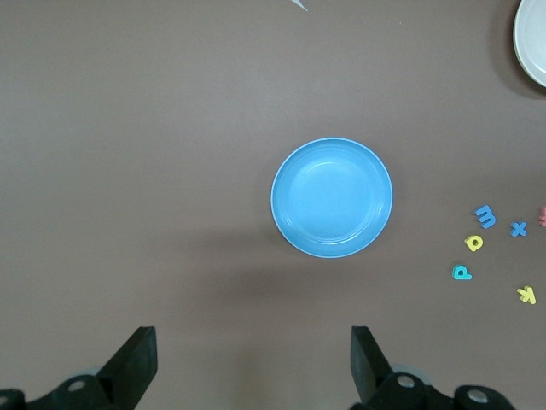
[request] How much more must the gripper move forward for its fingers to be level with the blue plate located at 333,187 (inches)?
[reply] Around 15.5 inches to go.
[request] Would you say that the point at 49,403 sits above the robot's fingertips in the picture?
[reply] No.
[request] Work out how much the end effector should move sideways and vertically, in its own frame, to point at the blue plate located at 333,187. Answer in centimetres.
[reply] Move 10.5 centimetres right and 6.3 centimetres up.
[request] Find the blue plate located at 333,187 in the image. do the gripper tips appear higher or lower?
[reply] In the image, the gripper tips appear lower than the blue plate located at 333,187.
